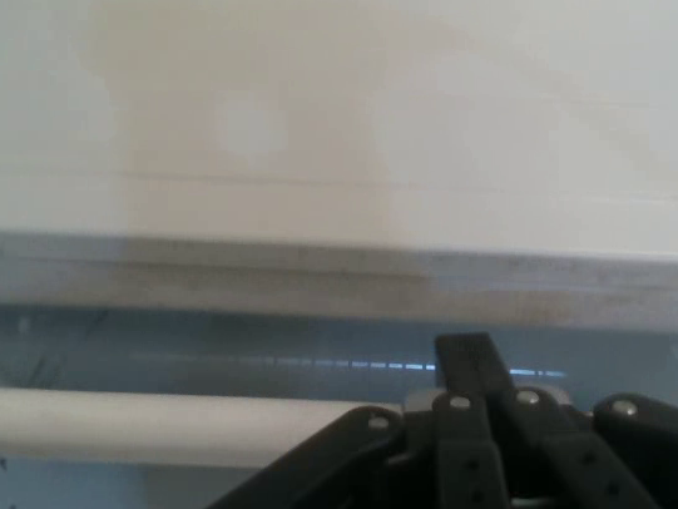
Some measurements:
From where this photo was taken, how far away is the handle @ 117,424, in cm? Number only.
20.0

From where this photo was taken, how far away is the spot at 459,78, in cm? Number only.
23.5

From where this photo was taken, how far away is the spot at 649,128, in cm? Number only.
22.8

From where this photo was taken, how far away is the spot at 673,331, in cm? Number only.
24.3

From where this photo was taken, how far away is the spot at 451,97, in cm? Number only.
23.1

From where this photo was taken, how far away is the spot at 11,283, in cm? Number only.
22.6

